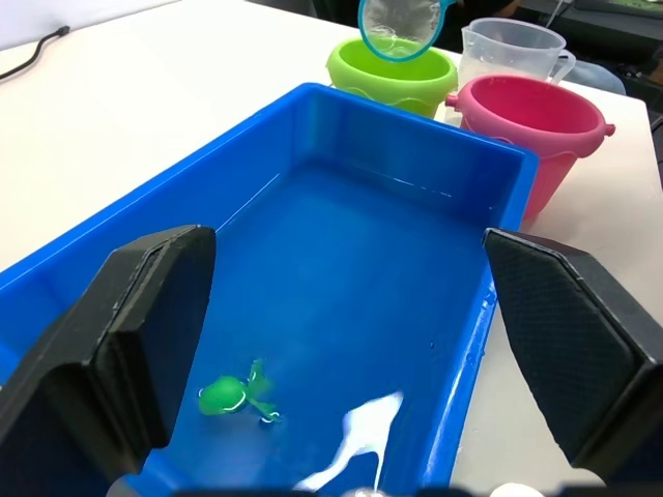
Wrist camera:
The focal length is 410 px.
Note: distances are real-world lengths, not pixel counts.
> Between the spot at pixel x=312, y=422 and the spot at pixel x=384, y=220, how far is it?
I get 6.8 inches.
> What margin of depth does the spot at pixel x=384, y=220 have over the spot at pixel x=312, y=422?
5.0 inches, approximately.
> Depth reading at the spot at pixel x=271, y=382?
Somewhere near 8.1 inches.
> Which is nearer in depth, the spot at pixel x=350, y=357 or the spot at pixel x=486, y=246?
Looks like the spot at pixel x=486, y=246.
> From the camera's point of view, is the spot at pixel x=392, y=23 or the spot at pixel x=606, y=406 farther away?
It's the spot at pixel x=392, y=23.
